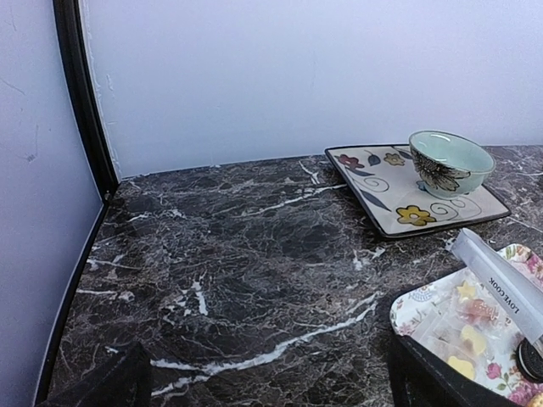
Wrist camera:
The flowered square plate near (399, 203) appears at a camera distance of 32.5 cm.
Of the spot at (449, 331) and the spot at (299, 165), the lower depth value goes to the spot at (449, 331).
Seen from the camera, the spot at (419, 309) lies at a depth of 20.2 cm.
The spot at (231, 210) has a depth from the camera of 34.6 cm.
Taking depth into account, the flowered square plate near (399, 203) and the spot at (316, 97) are 22.1 cm apart.
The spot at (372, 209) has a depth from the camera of 30.7 cm.
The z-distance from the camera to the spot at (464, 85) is 45.7 cm.
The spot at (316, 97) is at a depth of 44.1 cm.
